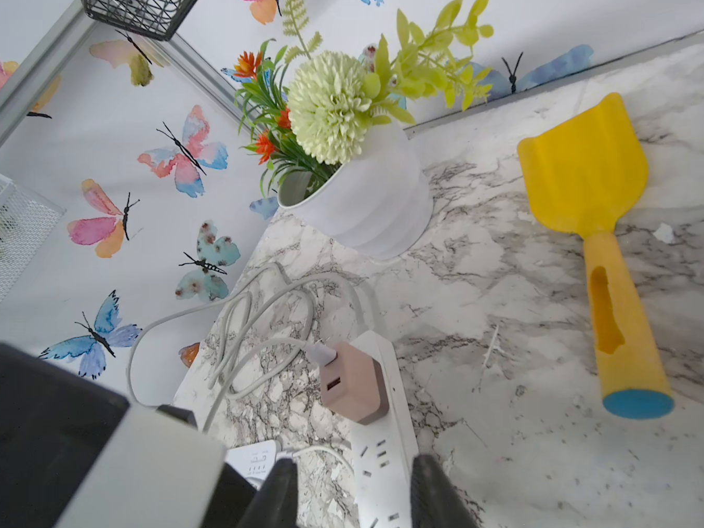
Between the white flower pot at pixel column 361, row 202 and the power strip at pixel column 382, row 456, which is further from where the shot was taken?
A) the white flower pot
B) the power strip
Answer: A) the white flower pot
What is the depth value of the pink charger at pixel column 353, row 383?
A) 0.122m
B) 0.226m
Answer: B) 0.226m
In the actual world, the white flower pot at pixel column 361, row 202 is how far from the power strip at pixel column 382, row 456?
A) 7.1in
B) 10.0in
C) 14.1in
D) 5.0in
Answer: A) 7.1in
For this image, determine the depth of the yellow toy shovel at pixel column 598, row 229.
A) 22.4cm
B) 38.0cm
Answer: A) 22.4cm
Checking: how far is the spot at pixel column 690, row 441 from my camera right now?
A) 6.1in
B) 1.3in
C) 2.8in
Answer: A) 6.1in
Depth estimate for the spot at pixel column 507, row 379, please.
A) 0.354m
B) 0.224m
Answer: B) 0.224m
